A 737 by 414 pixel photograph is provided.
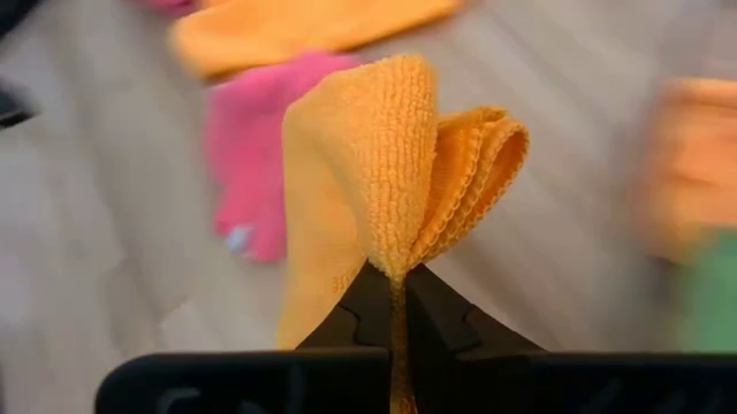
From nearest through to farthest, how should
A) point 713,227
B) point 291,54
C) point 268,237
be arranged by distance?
point 713,227 < point 268,237 < point 291,54

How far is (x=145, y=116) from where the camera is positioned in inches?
15.98

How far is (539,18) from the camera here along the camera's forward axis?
0.296m

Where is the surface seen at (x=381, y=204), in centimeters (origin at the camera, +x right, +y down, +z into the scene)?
(0.5, -0.1, 9.9)

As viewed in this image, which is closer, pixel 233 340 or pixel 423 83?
pixel 423 83

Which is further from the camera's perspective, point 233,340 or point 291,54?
point 291,54

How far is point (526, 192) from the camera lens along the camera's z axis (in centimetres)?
26.9

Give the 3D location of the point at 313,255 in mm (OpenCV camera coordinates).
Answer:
(-17, 15, 122)

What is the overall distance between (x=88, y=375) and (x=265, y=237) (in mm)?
234

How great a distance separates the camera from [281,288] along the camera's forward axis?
309 mm

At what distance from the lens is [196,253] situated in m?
0.343

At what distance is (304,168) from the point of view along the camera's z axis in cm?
12.6

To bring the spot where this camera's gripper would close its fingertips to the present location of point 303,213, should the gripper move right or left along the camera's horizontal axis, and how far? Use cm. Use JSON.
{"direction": "left", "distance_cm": 3.1}

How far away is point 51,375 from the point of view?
1.186ft

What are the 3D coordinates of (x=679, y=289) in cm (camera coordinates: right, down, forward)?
(19.4, 4.9, 22.6)

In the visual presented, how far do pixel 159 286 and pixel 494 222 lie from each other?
1.001 feet

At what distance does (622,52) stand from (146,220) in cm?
44.2

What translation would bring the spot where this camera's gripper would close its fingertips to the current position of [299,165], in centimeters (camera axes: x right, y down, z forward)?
(-3.3, -3.4, 1.9)

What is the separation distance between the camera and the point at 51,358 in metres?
0.367

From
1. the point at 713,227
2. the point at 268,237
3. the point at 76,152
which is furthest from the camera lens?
the point at 76,152

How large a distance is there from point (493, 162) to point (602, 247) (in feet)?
0.604

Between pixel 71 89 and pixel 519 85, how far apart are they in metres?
0.519

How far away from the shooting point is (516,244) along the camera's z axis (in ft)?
0.863

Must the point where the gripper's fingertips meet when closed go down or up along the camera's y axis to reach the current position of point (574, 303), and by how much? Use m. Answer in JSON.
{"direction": "down", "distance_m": 0.044}

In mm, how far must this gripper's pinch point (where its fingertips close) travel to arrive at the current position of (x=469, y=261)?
175

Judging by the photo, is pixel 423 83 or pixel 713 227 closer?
pixel 423 83

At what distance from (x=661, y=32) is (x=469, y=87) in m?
0.139
